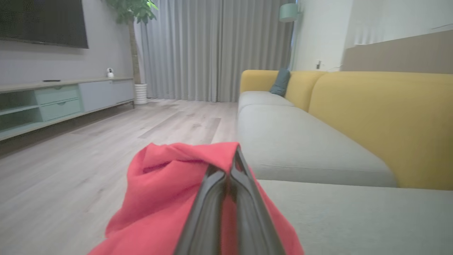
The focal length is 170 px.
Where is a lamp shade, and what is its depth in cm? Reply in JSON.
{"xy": [288, 9], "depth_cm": 264.9}
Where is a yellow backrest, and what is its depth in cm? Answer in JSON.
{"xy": [387, 108], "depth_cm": 71.0}
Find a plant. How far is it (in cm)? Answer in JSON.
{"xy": [132, 9], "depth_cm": 262.0}
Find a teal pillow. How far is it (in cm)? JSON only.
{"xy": [280, 84], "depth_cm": 232.4}
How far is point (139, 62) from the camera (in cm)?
334.4
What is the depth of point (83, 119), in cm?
215.5
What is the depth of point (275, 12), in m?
3.176
